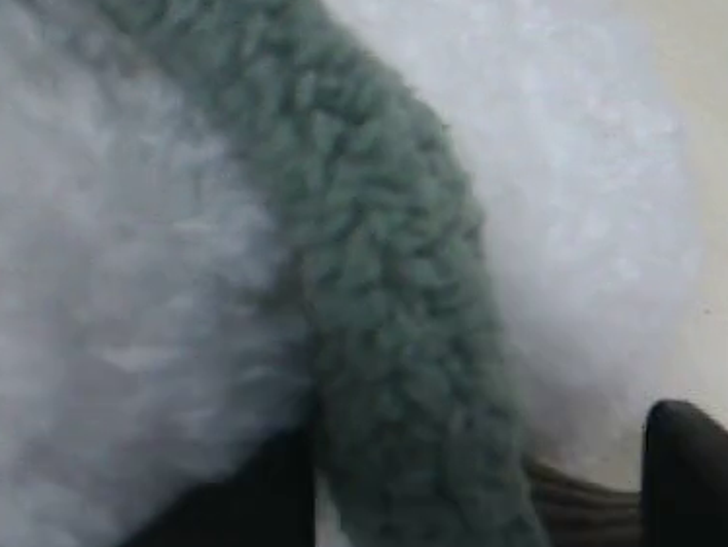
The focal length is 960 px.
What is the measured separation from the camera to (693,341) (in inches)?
9.18

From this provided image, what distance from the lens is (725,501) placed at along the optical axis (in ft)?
0.290

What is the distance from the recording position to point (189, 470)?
0.106 m

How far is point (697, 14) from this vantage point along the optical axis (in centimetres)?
23.8

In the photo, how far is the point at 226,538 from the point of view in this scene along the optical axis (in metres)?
0.088

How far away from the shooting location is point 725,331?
23.2 centimetres

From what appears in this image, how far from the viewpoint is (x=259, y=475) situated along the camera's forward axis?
0.100m

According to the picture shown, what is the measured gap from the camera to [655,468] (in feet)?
0.361

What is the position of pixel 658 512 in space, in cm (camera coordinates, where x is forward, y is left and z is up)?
(11.1, -3.4, -2.8)

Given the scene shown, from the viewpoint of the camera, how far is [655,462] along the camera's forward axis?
0.110 metres
